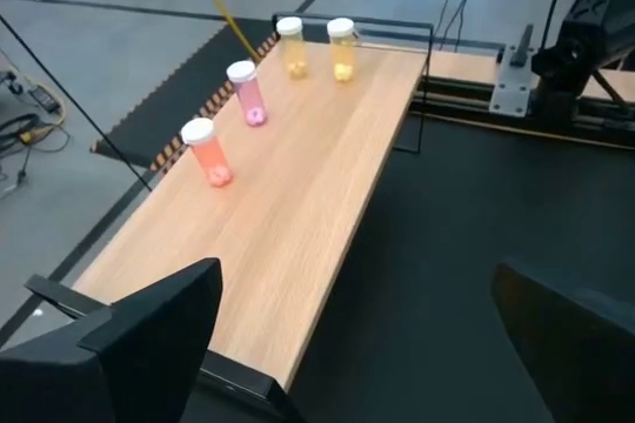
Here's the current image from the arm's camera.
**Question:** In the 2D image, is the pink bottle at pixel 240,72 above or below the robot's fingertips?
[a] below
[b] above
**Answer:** b

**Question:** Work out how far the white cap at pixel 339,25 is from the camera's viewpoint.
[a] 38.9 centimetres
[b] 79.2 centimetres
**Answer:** a

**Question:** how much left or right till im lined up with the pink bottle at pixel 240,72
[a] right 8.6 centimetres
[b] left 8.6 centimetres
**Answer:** b

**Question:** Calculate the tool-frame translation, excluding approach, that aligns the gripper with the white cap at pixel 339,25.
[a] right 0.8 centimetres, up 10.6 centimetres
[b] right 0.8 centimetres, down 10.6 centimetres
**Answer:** a

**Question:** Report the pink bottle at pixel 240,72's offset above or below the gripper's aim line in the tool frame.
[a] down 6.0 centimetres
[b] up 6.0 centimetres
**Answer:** b

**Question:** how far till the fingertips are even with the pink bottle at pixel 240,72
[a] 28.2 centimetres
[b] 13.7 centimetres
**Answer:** a

